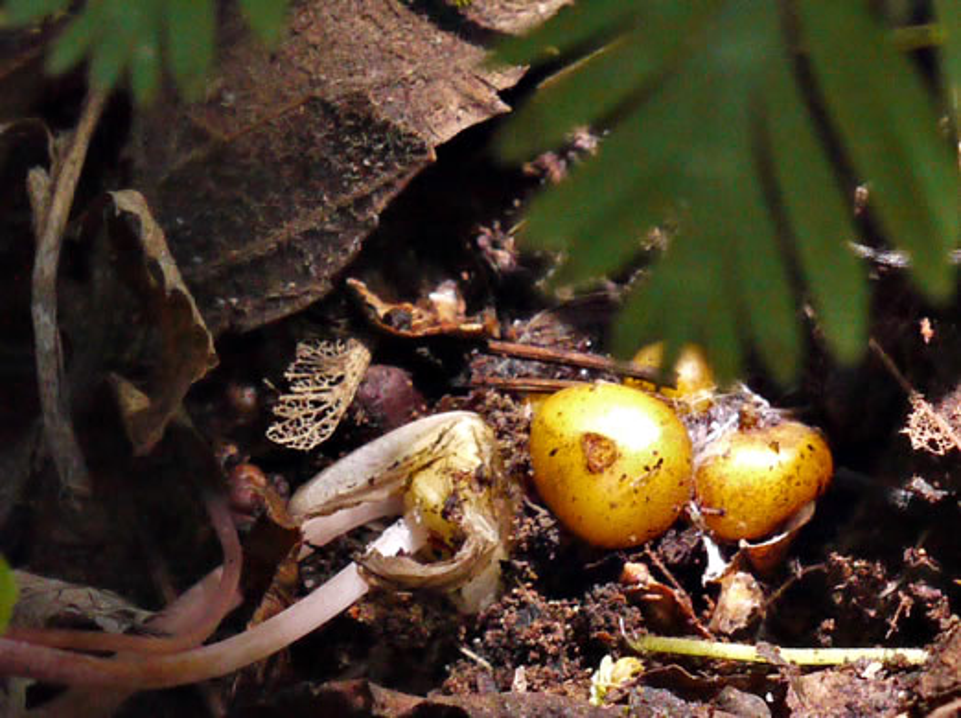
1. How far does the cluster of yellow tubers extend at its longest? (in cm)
roughly 1.7 centimeters
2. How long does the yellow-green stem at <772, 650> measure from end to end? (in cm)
roughly 1.7 centimeters
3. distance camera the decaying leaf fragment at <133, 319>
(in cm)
roughly 10.6 centimeters
